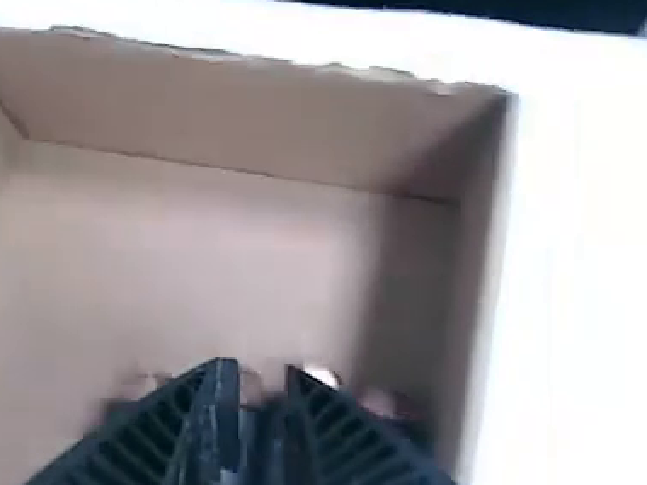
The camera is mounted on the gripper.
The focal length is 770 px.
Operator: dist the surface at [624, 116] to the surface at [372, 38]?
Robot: 0.085 metres
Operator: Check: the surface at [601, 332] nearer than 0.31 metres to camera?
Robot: Yes
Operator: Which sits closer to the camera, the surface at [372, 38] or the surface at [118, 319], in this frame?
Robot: The surface at [118, 319]
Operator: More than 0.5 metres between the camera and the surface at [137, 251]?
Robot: No
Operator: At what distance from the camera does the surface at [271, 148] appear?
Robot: 0.229 metres
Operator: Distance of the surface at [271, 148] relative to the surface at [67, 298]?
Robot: 0.075 metres
